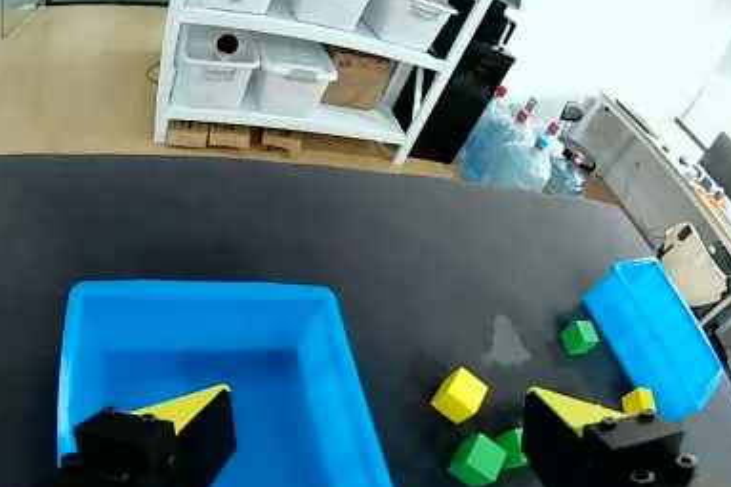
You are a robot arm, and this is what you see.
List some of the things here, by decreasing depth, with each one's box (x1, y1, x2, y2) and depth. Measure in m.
- large plastic water bottle: [460, 86, 515, 181]; 1.849 m
- large plastic water bottle: [487, 136, 552, 193]; 1.670 m
- white plastic storage box: [254, 36, 338, 116]; 1.405 m
- white plastic storage box: [178, 27, 260, 111]; 1.294 m
- green cube: [561, 321, 599, 355]; 0.407 m
- small blue bin: [584, 260, 723, 420]; 0.397 m
- yellow cube: [622, 388, 657, 416]; 0.373 m
- yellow cube: [431, 367, 489, 424]; 0.295 m
- green cube: [494, 428, 529, 470]; 0.292 m
- green cube: [449, 434, 506, 487]; 0.263 m

